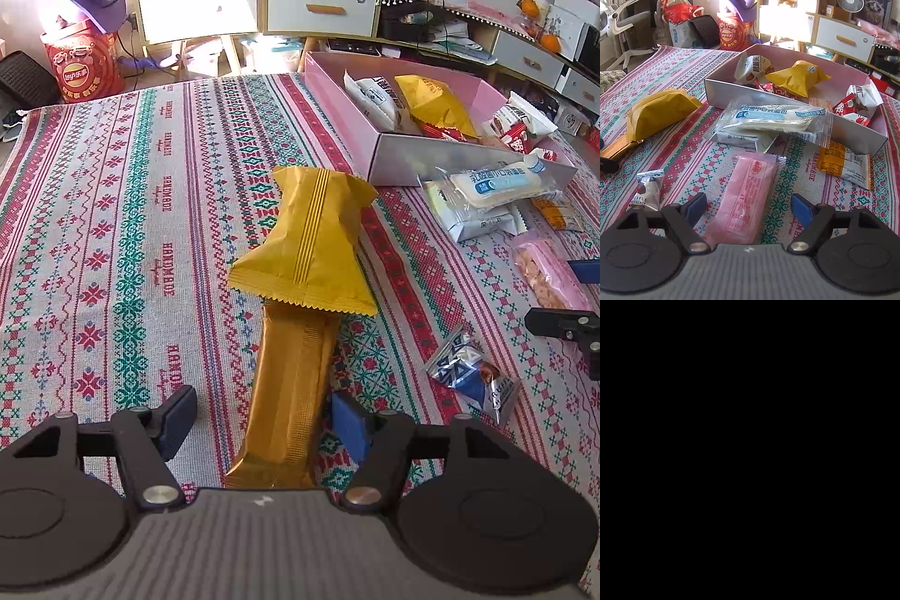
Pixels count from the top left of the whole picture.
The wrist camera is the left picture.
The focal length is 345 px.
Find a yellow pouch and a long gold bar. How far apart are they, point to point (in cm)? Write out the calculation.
Yellow pouch: at (311, 240), depth: about 16.0 cm
Long gold bar: at (292, 392), depth: about 14.9 cm
Offset across the image: about 7.0 cm
Depth offset = 16.0 - 14.9 = 1.1 cm
Distance = sqrt(offset across the image^2 + depth offset^2) = sqrt(7.0^2 + 1.1^2) = 7.1 cm
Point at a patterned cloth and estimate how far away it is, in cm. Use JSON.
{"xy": [89, 231], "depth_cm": 21.8}
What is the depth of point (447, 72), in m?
0.307
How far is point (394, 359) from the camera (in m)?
0.174
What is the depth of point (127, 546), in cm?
4.4
